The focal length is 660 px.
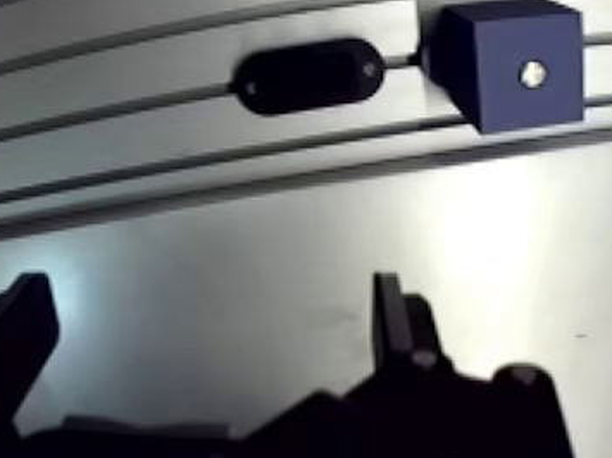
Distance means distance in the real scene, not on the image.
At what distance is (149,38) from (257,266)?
192 millimetres

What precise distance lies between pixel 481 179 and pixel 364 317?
0.148m

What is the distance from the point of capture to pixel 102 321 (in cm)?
53.1

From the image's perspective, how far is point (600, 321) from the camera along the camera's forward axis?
0.564 metres

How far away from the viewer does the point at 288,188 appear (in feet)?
1.600

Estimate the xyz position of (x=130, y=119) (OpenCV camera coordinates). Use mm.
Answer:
(-128, -79, 465)

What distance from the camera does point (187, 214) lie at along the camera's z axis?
49.0 cm

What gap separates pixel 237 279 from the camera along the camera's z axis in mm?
519

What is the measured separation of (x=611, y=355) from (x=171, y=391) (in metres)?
0.416

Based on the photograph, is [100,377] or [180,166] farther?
[100,377]

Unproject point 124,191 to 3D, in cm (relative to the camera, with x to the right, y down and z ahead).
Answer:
(-13.8, -2.8, 49.3)

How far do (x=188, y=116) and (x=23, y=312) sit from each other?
0.332 metres

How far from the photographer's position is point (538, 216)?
1.673 feet

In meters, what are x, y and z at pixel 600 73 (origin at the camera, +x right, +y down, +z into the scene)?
(0.228, -0.121, 0.467)

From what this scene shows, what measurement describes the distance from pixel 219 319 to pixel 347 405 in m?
0.441

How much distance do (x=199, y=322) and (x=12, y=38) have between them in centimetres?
26.9

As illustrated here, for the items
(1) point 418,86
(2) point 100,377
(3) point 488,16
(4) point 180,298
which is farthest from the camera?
(2) point 100,377

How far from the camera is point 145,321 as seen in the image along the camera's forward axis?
20.95 inches

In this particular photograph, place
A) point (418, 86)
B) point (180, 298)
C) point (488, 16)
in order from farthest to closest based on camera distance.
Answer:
point (180, 298)
point (418, 86)
point (488, 16)

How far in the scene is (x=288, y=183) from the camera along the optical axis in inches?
19.35

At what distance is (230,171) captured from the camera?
0.491 metres

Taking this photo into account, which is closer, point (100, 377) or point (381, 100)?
point (381, 100)
